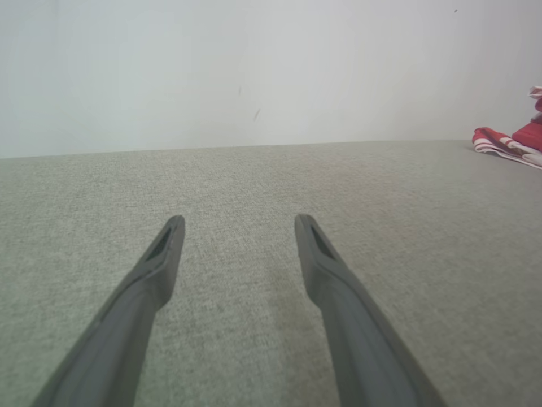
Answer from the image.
The real-world distance between pixel <294, 193> and the pale wall @ <213, 73> is approximately 31 cm.
The depth of the pale wall @ <213, 73> is 42 cm.
Looking at pixel <29, 386> and pixel <324, 161>, what sits nearer the lens is pixel <29, 386>.
Pixel <160, 62> appears at a camera distance of 38 cm.
In camera coordinates, pixel <464, 96> has a depth of 68 cm.
Looking through the camera, pixel <294, 193> is about 21 cm away.
Between pixel <495, 307> and pixel <486, 264>, the object deeper in the scene is pixel <486, 264>.
distance from pixel <486, 264> to pixel <160, 62> is roughly 43 cm
